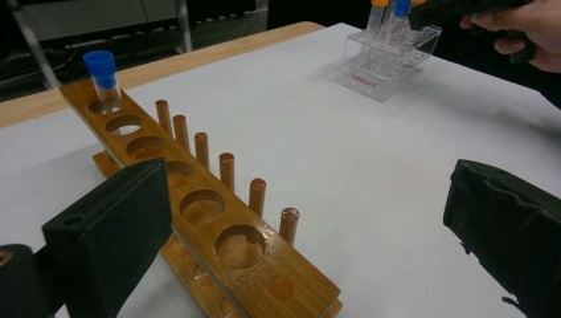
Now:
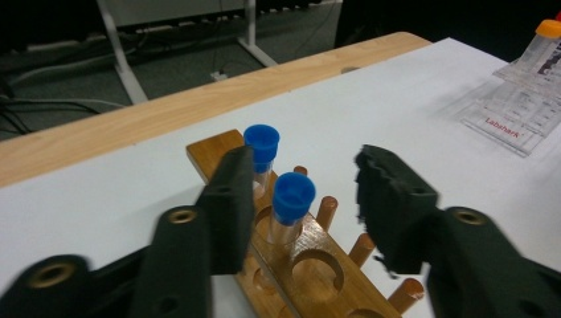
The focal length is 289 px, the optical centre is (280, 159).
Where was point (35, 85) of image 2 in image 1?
out of view
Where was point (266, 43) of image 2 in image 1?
hidden
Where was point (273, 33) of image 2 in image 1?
[210, 41]
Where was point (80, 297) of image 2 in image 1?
on the gripper
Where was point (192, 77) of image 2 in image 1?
hidden
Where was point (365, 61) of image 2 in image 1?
[268, 45]
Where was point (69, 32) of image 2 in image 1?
out of view
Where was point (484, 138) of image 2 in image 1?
[353, 92]
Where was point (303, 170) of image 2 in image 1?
[164, 102]
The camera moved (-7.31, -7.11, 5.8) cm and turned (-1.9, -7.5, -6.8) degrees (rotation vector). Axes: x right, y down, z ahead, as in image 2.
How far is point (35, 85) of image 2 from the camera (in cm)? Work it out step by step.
In image 1: out of view, so can't triangulate
Estimated depth ≈ 139.3 cm
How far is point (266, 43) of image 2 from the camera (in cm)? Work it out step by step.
In image 1: hidden, so can't triangulate
Estimated depth ≈ 190.4 cm
